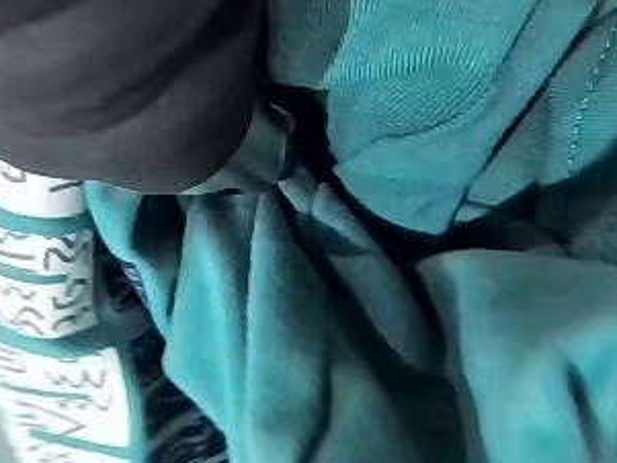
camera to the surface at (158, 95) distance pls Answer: 6.2 centimetres.
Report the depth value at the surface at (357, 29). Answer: 6.6 centimetres.
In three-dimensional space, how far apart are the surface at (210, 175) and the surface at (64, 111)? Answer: 2.1 centimetres.
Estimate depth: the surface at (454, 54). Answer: 7.0 centimetres.
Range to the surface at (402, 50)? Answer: 6.8 centimetres.
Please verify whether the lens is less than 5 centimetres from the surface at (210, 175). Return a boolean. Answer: False
